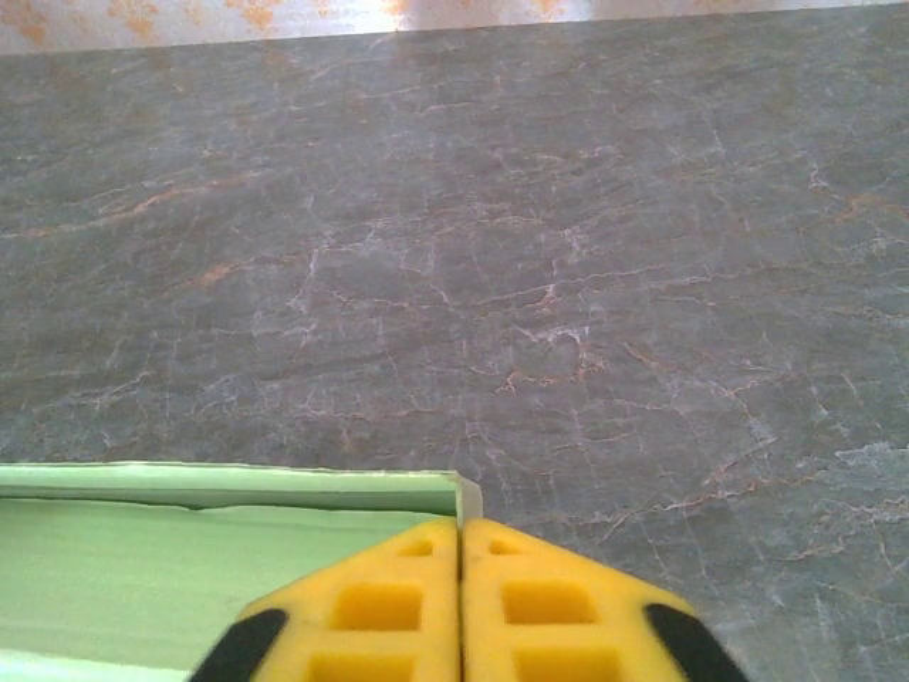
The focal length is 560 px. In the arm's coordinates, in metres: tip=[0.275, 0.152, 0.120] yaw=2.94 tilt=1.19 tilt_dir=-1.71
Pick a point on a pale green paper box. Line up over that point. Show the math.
Pale green paper box: pixel (131, 561)
Spot straight below the gripper: (513, 676)
Offset right in the picture: about -0.082 m
Offset up in the picture: about 0.011 m
Picture right, in the arm's axes = (cos(yaw), sin(yaw)) = (cos(2.94), sin(2.94)) = (-0.980, 0.200)
Picture up, in the arm's axes = (-sin(yaw), cos(yaw)) = (-0.200, -0.980)
Move = offset right * picture right + offset up * picture up = -0.082 * (-0.980, 0.200) + 0.011 * (-0.200, -0.980) = (0.078, -0.027) m
New position = tip + move = (0.275, 0.152) + (0.078, -0.027) = (0.353, 0.125) m
Distance to move = sqrt(0.078^2 + (-0.027)^2) = 0.083 m
Lined up before moving (within 0.02 m)? 0.083 >= 0.02, so no
